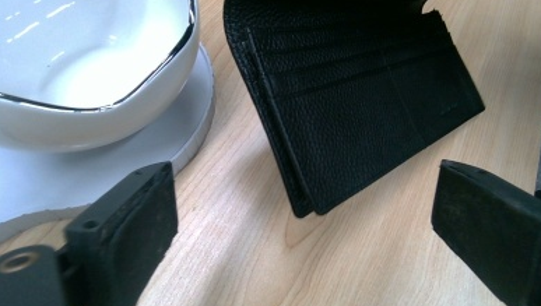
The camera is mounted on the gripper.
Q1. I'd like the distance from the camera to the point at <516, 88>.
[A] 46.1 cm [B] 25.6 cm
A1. B

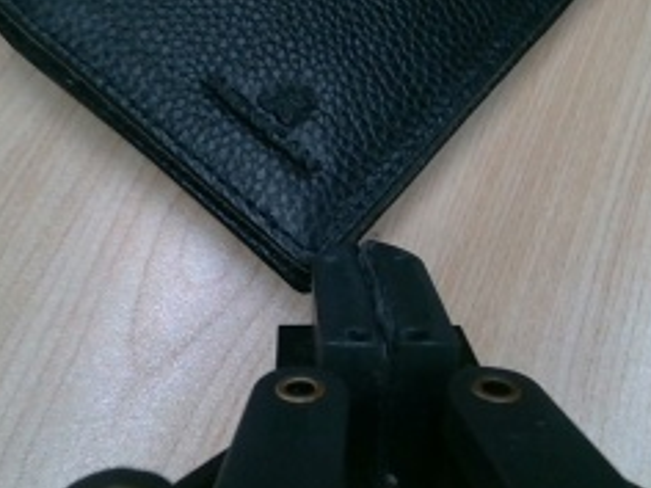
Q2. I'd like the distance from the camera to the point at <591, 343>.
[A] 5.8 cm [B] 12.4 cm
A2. B

